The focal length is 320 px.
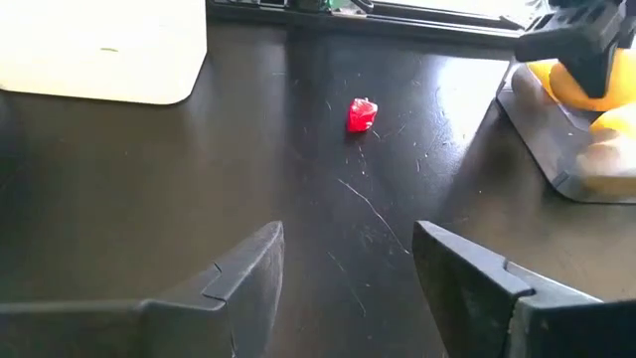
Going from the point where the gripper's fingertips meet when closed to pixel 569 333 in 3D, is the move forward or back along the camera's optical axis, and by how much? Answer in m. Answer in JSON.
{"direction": "back", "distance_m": 0.061}

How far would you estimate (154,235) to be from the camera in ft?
0.766

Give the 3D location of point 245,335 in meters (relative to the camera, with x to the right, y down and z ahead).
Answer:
(-0.017, 0.033, 0.068)

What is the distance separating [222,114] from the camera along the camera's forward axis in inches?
12.65

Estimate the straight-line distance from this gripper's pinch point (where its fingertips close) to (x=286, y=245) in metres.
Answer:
0.141

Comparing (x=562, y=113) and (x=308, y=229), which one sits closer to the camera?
(x=308, y=229)

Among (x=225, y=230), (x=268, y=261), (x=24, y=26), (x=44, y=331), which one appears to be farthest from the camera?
(x=24, y=26)

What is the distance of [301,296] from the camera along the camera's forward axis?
0.220m

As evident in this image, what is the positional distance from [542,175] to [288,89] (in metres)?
0.280

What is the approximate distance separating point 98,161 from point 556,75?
1.336 ft

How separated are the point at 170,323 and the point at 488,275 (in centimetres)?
6.0

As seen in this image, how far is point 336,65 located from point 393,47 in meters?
0.104

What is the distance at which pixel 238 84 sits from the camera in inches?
14.02

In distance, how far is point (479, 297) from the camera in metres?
0.070

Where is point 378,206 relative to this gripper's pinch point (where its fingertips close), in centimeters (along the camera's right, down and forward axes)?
(3.5, 0.3, 16.5)

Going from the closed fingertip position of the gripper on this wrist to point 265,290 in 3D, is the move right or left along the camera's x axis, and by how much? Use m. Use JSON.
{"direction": "left", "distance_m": 0.025}

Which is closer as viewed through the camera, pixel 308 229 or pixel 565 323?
pixel 565 323

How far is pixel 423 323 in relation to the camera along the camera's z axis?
219mm

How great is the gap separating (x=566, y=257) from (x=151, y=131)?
37.8 cm

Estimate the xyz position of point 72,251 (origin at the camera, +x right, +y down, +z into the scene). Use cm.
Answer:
(-17.2, 4.8, 21.9)

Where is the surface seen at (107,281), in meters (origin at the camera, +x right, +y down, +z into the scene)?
(-0.141, 0.066, 0.209)

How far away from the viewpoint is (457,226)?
273 millimetres

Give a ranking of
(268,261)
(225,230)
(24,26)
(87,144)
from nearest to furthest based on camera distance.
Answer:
1. (268,261)
2. (225,230)
3. (87,144)
4. (24,26)

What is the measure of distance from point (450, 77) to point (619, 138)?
0.205 metres

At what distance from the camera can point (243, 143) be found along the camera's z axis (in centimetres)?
30.1

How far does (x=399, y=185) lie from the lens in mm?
292

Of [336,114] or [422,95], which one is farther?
[422,95]
